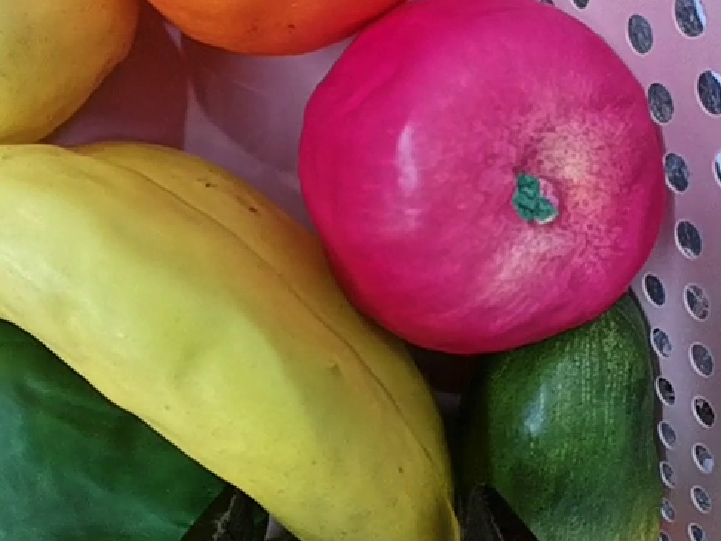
<question>From where this photo was taken, how far away is the lemon located at (2, 20) in cm? Number only.</question>
<answer>6.6</answer>
<question>What is the distance between the camera and the point at (487, 243) in cm? Number only.</question>
<answer>7.5</answer>
<question>distance the point at (236, 279) and the lemon located at (2, 20)
Answer in cm. Number only.</question>
<answer>6.3</answer>
<question>Give the 3D distance separating the point at (706, 172) and the red round fruit located at (484, 168). Answer in cm. Number only.</question>
<answer>4.9</answer>
<question>Estimate depth: the red round fruit located at (484, 168). Answer in cm. Number only.</question>
<answer>7.3</answer>
<question>how far away is the point at (236, 279) from the camera in this shot
Answer in cm. Number only.</question>
<answer>7.5</answer>
<question>How far does the camera sit from the point at (282, 43) in cm? Number only.</question>
<answer>9.3</answer>
<question>Work out whether the point at (706, 172) or the point at (643, 346) is the more distant one.</question>
<answer>point at (643, 346)</answer>
